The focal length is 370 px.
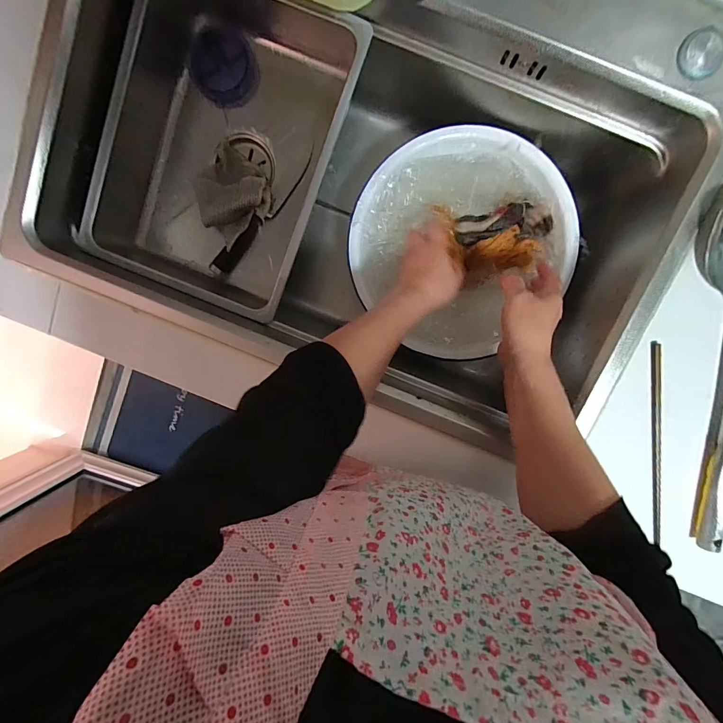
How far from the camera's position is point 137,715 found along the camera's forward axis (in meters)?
0.097

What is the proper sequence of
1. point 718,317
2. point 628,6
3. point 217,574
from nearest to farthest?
point 217,574
point 628,6
point 718,317

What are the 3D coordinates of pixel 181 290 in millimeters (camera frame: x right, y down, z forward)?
(-224, -88, 465)

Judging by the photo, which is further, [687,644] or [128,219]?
[128,219]

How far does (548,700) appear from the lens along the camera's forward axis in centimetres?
15.1

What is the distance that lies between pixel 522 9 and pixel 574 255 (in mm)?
264

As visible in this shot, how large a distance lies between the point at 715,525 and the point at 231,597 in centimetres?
51.4

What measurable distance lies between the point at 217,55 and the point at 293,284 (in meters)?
0.321

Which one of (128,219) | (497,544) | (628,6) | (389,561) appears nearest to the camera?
(389,561)

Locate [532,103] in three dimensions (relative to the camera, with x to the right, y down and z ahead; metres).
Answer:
(0.197, -0.297, 0.431)

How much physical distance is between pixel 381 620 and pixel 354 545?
0.035m

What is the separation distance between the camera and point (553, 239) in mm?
498

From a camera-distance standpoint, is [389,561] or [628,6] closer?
[389,561]

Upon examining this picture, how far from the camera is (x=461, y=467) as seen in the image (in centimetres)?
40.5

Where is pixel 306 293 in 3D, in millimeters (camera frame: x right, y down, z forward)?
(-98, -120, 667)

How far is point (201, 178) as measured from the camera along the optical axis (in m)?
0.532

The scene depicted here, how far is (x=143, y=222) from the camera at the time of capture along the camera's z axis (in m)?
0.536

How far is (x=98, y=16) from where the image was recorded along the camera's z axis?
428mm

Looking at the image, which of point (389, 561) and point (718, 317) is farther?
point (718, 317)

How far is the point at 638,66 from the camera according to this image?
35.7 centimetres

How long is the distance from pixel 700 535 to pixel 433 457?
31.0 centimetres

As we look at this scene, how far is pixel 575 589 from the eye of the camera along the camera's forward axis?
0.206 meters

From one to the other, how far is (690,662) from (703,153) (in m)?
0.433
